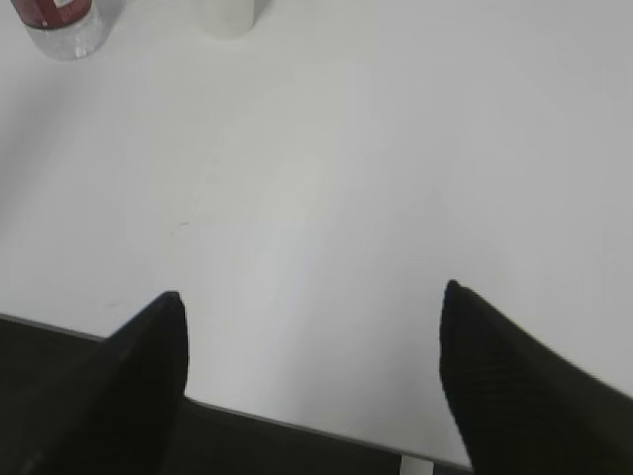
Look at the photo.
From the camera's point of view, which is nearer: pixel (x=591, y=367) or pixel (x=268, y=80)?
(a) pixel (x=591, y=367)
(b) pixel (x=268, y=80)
a
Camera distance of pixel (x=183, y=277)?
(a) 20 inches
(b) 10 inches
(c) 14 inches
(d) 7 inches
c
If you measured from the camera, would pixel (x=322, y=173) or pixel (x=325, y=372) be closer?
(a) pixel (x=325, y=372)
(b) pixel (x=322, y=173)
a
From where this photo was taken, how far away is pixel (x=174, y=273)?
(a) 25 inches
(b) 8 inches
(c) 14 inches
c
